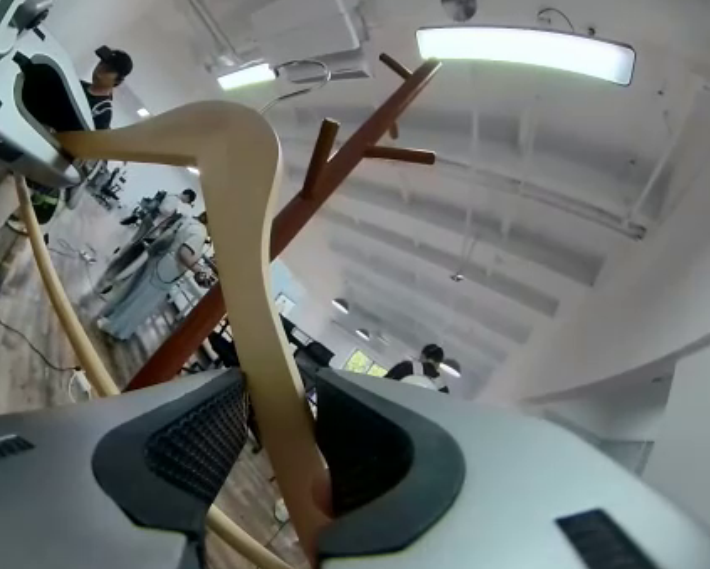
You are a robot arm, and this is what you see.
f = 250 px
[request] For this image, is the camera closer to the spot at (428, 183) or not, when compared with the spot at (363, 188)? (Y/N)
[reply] Y
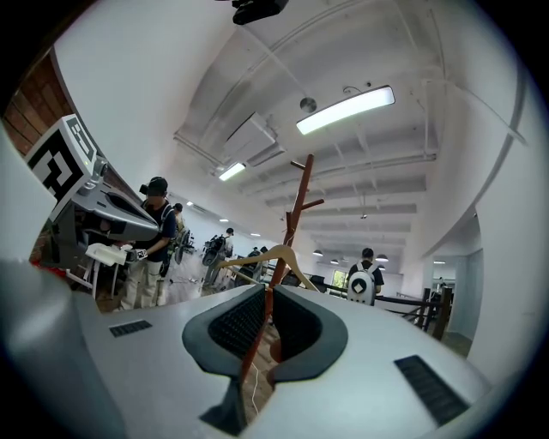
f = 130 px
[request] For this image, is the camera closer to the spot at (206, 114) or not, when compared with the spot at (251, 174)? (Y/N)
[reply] Y
